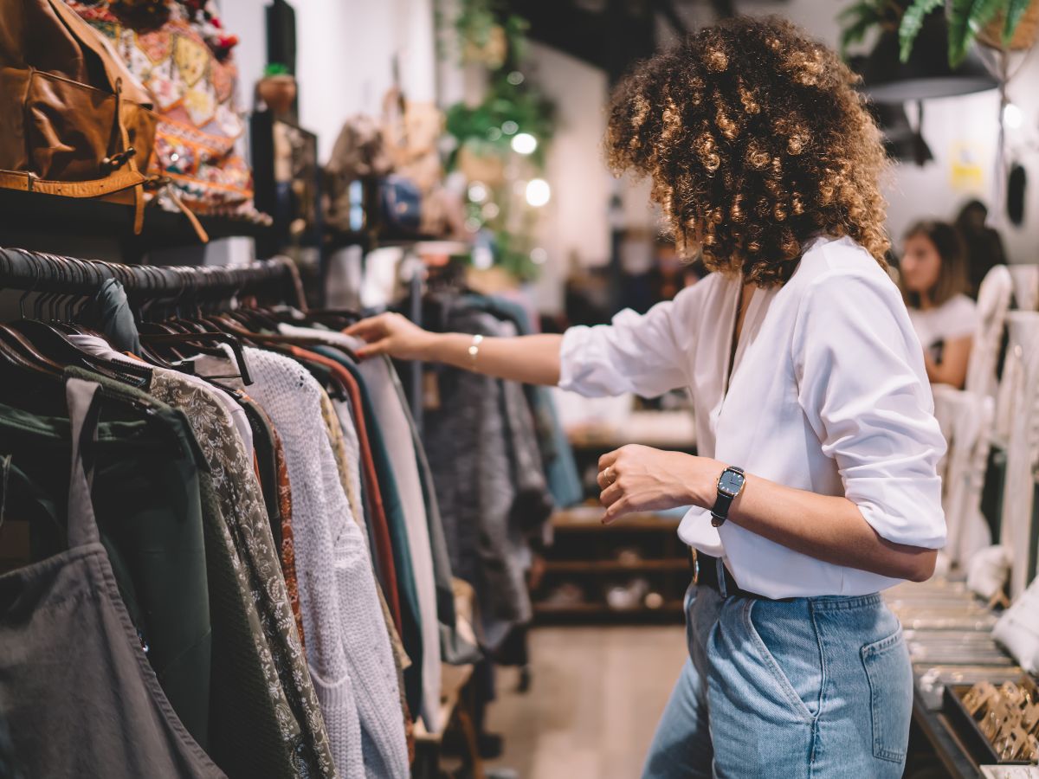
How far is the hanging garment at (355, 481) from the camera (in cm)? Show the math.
Edges: (342, 401), (370, 547)
Physical size ≈ 24.8 cm
Size in the image = sqrt((370 - 342)^2 + (547 - 401)^2) = 149 px
Focal length ≈ 910 px
Depth = focal length * physical size / size in the image = 910 * 24.8 / 149 = 151.5 cm
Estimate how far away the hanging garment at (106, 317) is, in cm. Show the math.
Edges: (79, 312), (141, 356)
Physical size ≈ 10.1 cm
Size in the image = sqrt((141 - 79)^2 + (356 - 312)^2) = 76 px
Depth = focal length * physical size / size in the image = 910 * 10.1 / 76 = 120.9 cm
